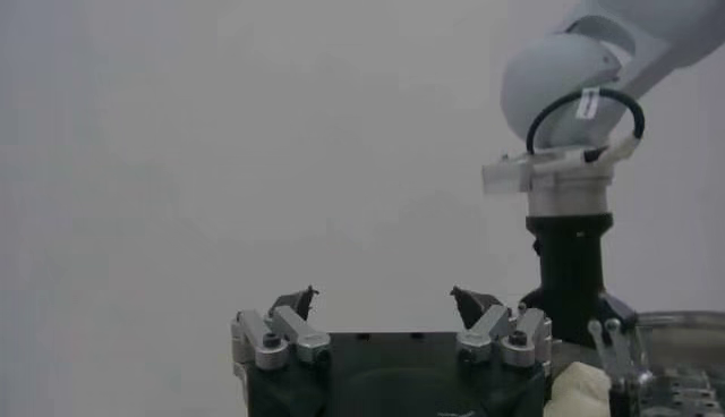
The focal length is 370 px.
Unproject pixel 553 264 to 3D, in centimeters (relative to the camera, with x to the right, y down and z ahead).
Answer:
(16.6, 4.3, 32.5)

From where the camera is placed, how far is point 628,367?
28.6 cm

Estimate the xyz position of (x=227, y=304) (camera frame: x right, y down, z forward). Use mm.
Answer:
(-206, 136, 567)

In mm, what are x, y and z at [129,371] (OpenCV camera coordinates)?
(-349, 234, 555)

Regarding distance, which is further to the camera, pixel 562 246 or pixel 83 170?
pixel 83 170

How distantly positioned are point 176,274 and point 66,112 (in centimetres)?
29.0

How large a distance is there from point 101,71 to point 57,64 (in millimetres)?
61

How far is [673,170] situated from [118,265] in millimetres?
978

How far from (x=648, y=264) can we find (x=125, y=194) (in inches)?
35.26

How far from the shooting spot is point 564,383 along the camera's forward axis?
0.424 meters

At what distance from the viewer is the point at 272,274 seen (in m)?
0.577

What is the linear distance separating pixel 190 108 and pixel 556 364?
0.623 metres

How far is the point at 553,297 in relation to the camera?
0.331 m

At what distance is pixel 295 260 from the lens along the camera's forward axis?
58.2cm

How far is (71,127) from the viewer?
0.550 metres

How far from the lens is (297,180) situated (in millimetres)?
593

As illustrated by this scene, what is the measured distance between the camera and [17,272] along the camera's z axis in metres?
0.541

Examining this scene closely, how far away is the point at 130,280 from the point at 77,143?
218mm

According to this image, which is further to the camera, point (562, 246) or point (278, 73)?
point (278, 73)

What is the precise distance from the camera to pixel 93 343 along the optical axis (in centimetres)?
55.2

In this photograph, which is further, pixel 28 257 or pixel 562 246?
pixel 28 257
